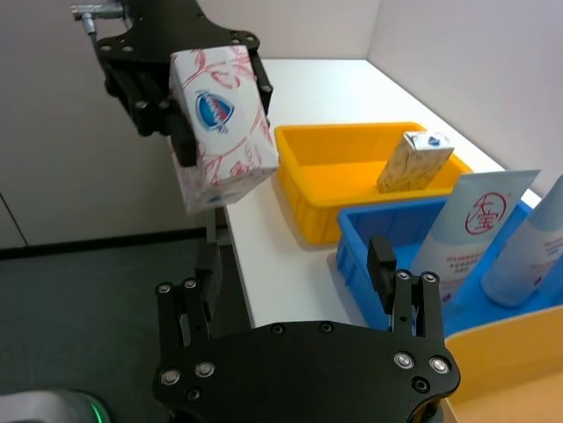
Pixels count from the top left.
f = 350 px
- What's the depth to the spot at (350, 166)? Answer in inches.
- 22 inches.
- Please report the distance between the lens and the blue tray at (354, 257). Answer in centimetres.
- I'd say 34 centimetres.
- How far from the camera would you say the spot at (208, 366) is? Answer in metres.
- I'd say 0.11 metres.
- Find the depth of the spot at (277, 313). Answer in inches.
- Its depth is about 14 inches.
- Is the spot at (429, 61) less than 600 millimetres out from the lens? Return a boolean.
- false
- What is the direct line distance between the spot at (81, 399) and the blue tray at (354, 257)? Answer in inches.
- Roughly 28 inches.
